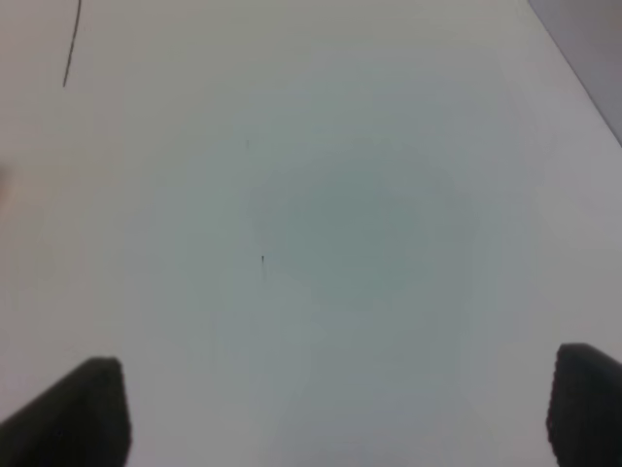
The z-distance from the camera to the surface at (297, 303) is 41.4 cm.
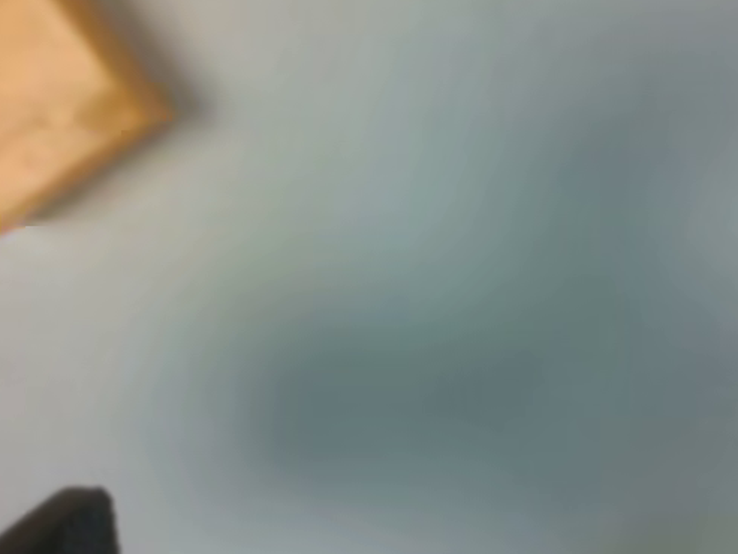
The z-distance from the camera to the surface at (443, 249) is 20.7 cm.
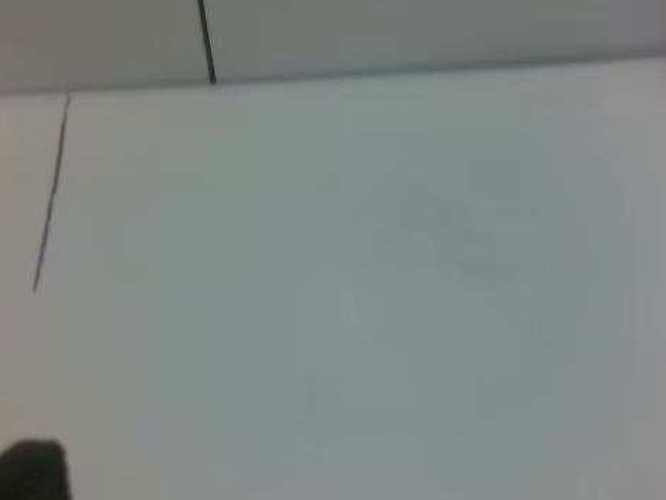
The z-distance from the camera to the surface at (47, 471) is 11.1 cm.
